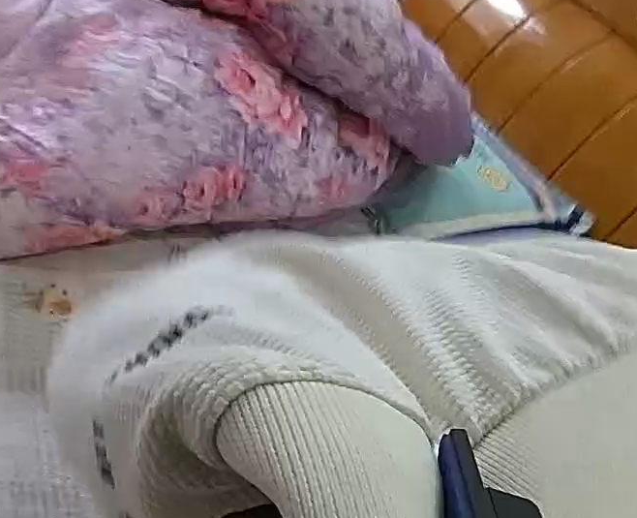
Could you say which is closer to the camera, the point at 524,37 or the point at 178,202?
the point at 178,202

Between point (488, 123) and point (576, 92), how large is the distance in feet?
0.680

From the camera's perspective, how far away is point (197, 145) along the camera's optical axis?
55.6cm

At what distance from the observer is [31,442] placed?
1.226 feet

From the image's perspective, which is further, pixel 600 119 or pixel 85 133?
pixel 600 119

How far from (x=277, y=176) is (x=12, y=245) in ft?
0.909

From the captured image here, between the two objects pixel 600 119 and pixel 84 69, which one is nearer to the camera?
pixel 84 69

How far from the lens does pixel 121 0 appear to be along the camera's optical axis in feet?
2.015

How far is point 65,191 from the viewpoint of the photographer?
48.1 cm

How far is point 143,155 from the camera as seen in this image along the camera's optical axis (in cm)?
52.5

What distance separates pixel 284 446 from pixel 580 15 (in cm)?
131.5

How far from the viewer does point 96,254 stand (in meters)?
0.544

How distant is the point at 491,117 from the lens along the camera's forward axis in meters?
1.207

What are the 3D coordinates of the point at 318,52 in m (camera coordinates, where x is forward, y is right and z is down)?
(0.651, -0.003, -0.236)

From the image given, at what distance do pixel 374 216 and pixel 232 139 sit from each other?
1.157 feet

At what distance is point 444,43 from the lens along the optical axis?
136.6 cm

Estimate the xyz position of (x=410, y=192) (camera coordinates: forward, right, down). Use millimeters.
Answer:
(888, 139, -102)
